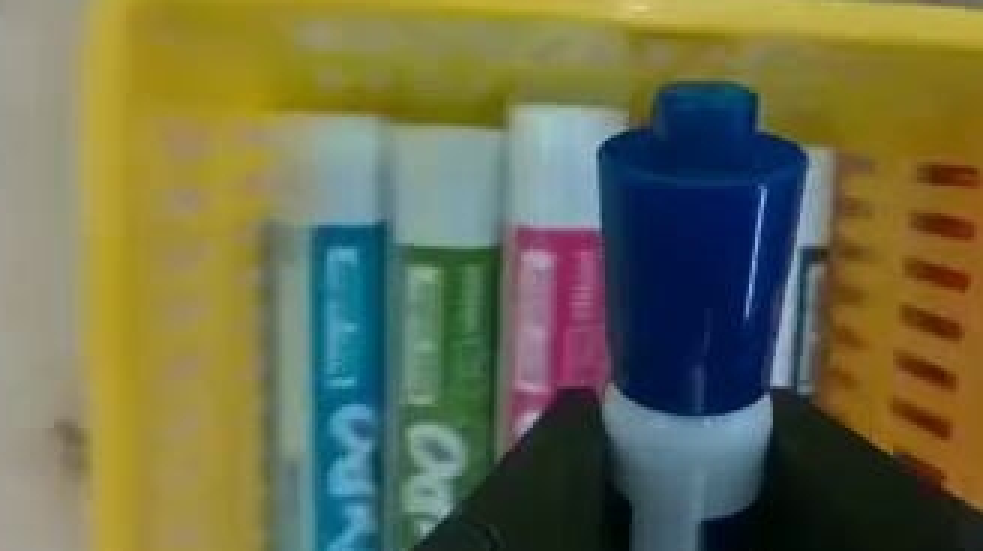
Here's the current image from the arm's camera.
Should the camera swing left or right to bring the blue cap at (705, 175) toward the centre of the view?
Right
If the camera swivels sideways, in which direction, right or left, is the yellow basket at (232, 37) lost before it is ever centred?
Right
